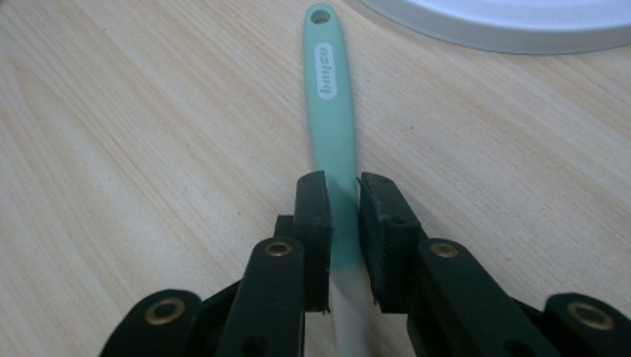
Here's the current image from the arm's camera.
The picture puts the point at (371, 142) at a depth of 12.1cm.
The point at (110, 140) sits 13.1cm from the camera.
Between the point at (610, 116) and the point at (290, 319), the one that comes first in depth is the point at (290, 319).
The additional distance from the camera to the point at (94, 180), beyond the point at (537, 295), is 2.6cm.
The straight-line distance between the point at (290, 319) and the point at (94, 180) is 11.5cm.
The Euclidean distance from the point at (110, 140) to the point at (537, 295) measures 16.5cm.
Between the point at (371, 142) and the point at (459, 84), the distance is 4.1cm.
